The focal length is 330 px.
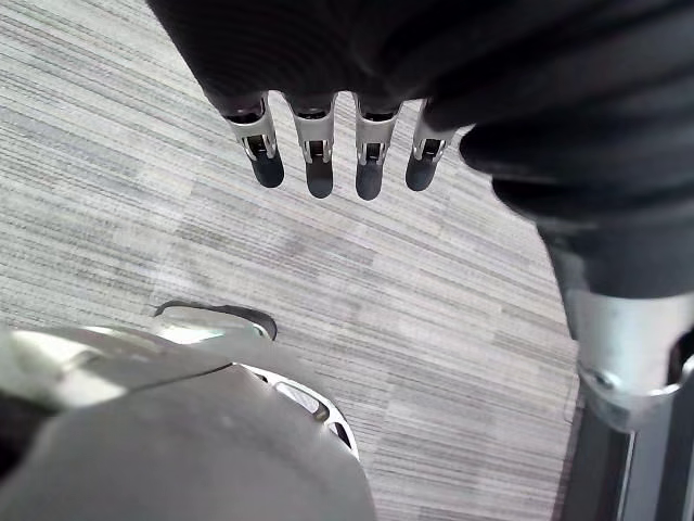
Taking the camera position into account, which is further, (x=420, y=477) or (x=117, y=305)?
(x=420, y=477)

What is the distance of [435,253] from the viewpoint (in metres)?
0.651

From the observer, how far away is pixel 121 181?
0.506 meters

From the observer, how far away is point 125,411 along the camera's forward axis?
0.103 m

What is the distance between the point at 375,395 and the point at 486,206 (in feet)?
1.466

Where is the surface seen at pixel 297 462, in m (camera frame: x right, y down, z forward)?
(-0.024, 0.077, 0.133)

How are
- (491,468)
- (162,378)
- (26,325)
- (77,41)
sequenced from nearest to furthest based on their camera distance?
(162,378) → (26,325) → (77,41) → (491,468)

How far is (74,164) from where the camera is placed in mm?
487

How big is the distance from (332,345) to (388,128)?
18.46 inches

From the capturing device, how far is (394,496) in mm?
575

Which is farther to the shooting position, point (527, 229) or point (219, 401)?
point (527, 229)

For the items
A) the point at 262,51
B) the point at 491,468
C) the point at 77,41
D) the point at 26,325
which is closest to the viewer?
the point at 262,51

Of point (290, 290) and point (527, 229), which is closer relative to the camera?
point (290, 290)

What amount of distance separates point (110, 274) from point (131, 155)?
18.5 centimetres

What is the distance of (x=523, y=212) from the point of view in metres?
0.079

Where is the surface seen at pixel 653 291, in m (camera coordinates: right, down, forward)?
(0.064, 0.005, 0.071)

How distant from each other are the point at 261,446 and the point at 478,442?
0.641 m

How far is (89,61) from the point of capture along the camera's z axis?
0.504 meters

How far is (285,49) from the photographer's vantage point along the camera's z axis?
0.069 m

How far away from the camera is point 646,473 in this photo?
24.73 inches

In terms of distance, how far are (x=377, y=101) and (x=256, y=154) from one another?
0.074 metres

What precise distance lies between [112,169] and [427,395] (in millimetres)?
646

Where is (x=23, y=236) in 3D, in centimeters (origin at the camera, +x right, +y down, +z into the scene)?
(-46.4, -4.7, 45.5)
